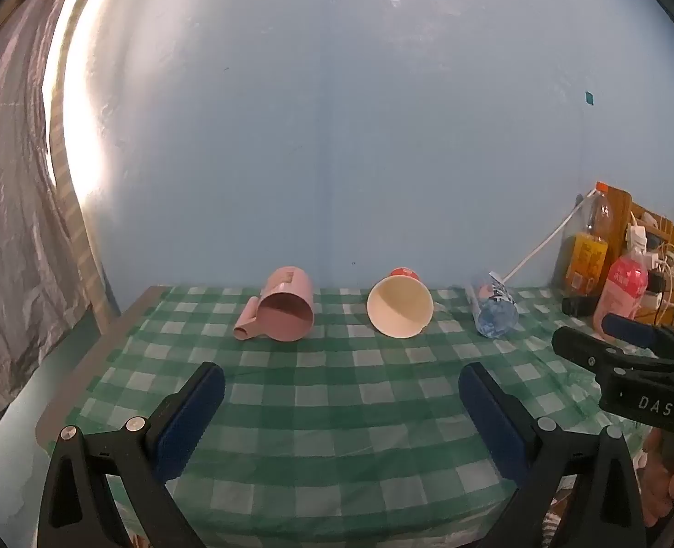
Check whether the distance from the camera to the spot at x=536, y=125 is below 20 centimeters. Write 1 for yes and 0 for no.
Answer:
0
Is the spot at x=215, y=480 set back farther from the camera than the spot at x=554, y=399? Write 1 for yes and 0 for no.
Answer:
0
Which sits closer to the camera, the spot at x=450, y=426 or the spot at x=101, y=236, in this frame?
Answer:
The closer one is the spot at x=450, y=426.
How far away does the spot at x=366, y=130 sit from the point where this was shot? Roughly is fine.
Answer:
It's 40 centimeters away.
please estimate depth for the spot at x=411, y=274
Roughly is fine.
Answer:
About 41 centimeters from the camera.
